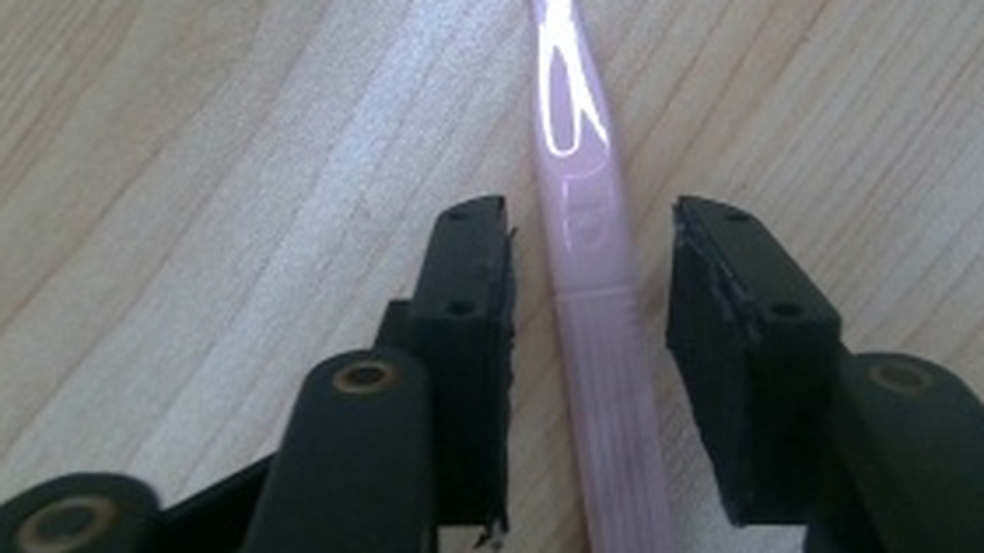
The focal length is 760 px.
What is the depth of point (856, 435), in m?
0.069
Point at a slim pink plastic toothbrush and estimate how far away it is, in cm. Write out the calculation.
Pixel: (590, 250)
Endpoints: (555, 278), (635, 266)
Span in pixels = √((635 - 555)² + (278 - 266)²) = 81 px
True span ≈ 1.3 cm
Depth = focal length · true span / span in pixels = 760 · 1.3 / 81 = 12.2 cm
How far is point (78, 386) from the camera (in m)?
0.118
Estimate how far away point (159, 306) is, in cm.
11.8
